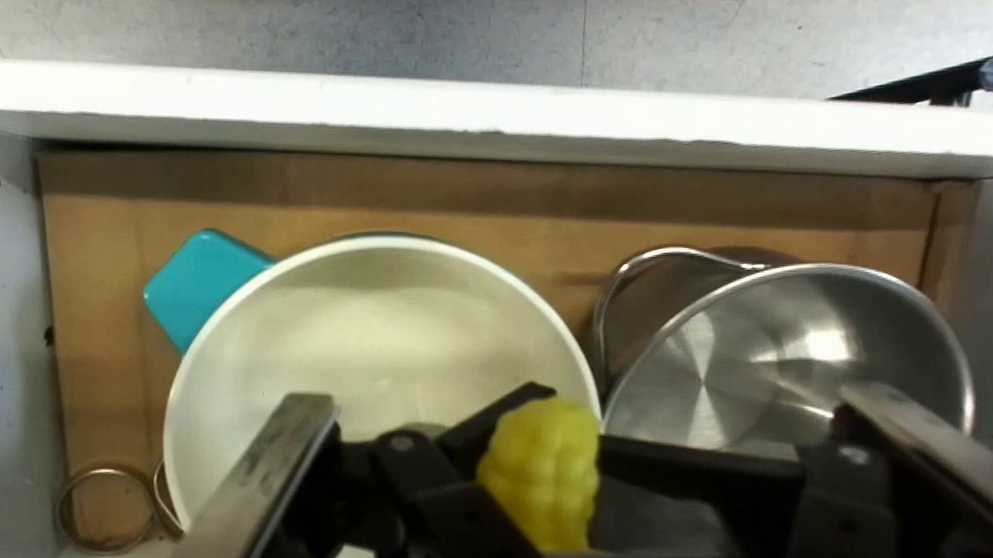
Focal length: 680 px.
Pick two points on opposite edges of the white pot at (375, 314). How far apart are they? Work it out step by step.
True size ≈ 11.0 cm
Edge pixels: (167, 410), (549, 305)
Size in pixels = √((549 - 167)² + (410 - 305)²) = 396 px
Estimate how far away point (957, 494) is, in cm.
10.4
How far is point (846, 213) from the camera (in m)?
0.247
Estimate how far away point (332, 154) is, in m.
0.235
